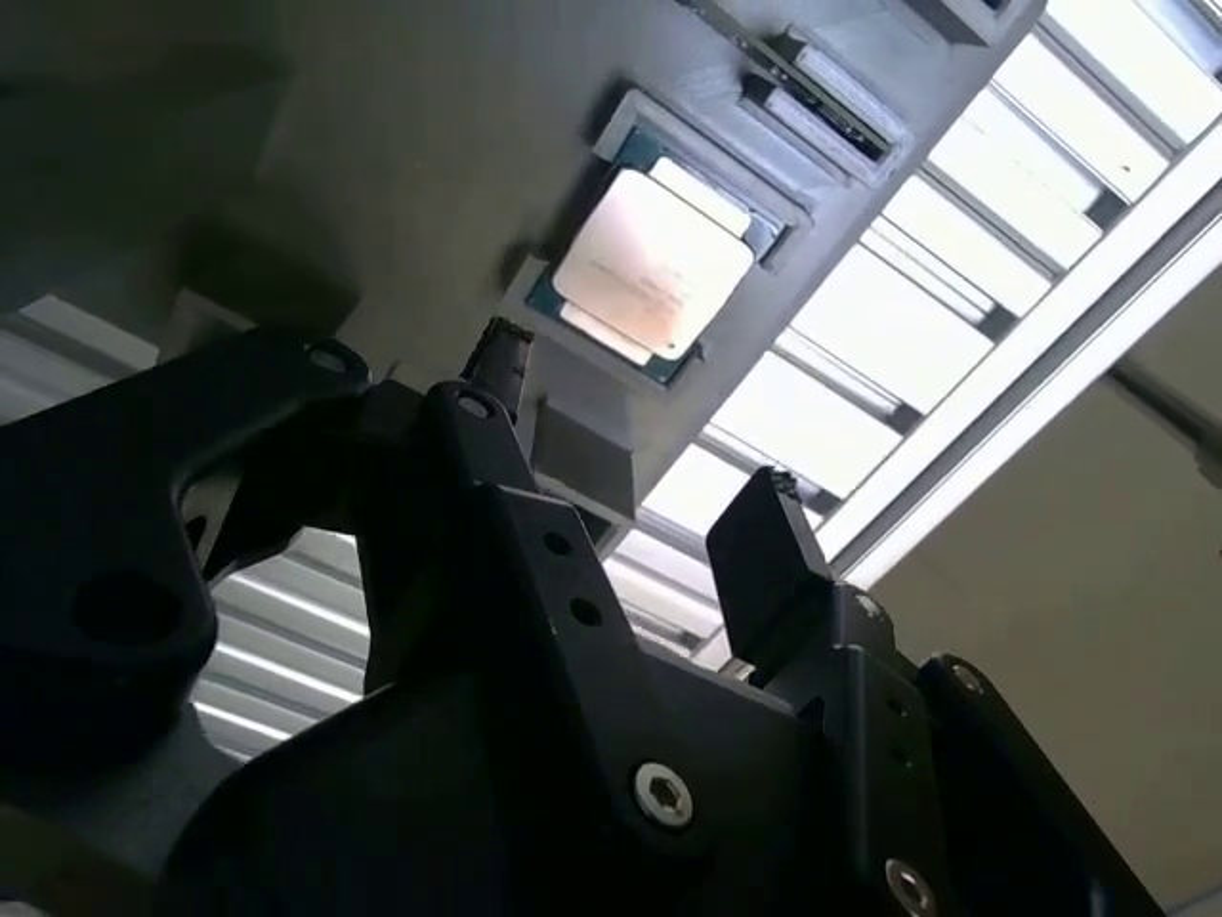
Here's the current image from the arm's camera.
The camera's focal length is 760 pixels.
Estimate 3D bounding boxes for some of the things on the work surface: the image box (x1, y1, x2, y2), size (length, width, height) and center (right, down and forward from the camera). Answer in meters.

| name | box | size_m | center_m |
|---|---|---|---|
| gray plastic slot holder | [741, 29, 911, 187] | [0.038, 0.019, 0.028] | [0.049, -0.084, 0.179] |

